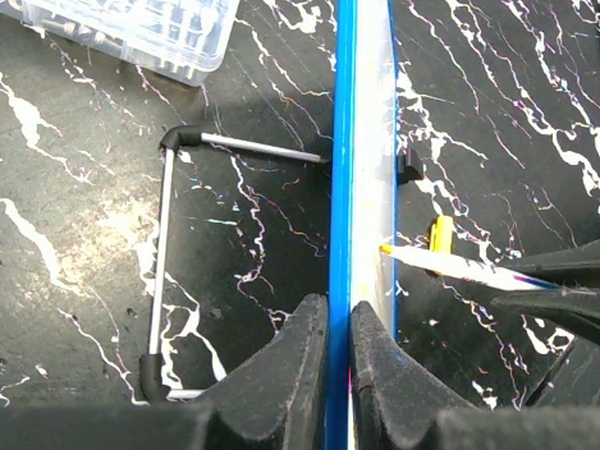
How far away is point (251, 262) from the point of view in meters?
0.34

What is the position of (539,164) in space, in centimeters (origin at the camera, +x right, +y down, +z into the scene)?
(20.0, -5.1, 44.7)

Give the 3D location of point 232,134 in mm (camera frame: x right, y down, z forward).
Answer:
(-41, -56, 352)

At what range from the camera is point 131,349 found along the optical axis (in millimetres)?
304

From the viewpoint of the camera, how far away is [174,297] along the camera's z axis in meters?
0.32

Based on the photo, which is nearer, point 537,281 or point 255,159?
point 537,281

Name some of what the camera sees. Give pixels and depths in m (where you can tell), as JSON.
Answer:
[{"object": "metal hex key", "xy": [160, 262], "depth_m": 0.318}, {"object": "marker", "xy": [453, 263]}]

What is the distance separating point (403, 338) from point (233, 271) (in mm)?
124

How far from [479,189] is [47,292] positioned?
0.30 meters

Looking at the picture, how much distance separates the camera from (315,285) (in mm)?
351

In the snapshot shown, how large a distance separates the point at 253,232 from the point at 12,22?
0.576 ft

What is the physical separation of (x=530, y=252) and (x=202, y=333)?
26.2cm

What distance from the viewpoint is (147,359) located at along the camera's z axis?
0.993ft

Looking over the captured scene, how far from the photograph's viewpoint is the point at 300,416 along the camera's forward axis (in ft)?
0.23

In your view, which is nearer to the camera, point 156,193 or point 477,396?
point 156,193

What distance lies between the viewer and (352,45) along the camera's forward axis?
15.9 centimetres

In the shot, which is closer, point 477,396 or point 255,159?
point 255,159

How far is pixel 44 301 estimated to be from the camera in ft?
0.96
